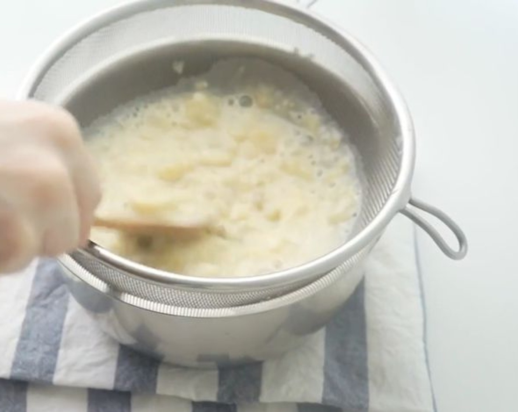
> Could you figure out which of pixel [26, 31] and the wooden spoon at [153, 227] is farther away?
I'd go with pixel [26, 31].
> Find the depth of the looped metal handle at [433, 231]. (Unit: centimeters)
I'd estimate 67.5 cm.
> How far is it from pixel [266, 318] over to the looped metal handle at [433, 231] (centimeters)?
~10.5 cm
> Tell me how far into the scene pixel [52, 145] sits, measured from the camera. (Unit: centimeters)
Depth: 53.1 cm.
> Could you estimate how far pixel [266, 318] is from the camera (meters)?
That's 0.646 m.
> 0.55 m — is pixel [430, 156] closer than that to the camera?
No
